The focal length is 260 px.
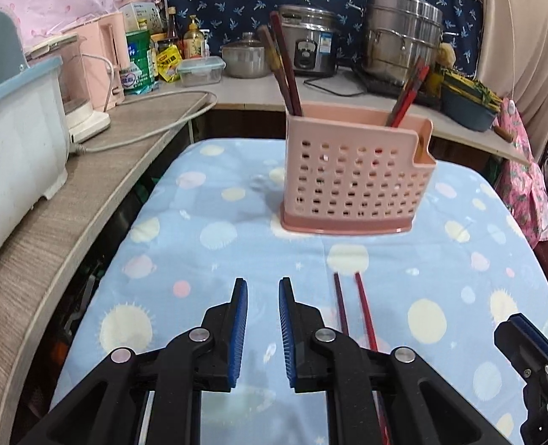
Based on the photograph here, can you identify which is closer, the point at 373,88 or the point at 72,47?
the point at 72,47

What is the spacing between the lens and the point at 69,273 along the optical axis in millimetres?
197

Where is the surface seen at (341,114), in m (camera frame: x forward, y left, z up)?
(0.279, -0.080, 0.126)

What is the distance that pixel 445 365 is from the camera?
19.3 centimetres

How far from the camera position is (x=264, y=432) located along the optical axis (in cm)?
16.1

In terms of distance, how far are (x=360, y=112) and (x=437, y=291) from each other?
232mm

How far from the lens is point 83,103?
0.378 meters

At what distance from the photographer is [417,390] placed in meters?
0.051

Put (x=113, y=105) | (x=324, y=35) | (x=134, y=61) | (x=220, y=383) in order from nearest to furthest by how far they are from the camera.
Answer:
(x=220, y=383)
(x=113, y=105)
(x=134, y=61)
(x=324, y=35)

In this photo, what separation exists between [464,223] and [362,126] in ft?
0.901

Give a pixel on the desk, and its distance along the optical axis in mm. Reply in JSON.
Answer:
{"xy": [186, 248], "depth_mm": 299}

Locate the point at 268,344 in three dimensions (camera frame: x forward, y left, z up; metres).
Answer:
(0.221, 0.005, -0.112)

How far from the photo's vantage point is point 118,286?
0.251 m

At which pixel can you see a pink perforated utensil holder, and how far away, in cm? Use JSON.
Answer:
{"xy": [351, 180], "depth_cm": 27.1}

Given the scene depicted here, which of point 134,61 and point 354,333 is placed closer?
point 354,333

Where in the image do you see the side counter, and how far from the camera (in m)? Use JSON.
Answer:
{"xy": [64, 239], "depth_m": 0.213}

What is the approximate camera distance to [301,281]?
0.271 metres

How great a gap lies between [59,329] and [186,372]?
1.800 feet

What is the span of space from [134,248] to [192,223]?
0.084 metres

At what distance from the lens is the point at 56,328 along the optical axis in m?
0.364
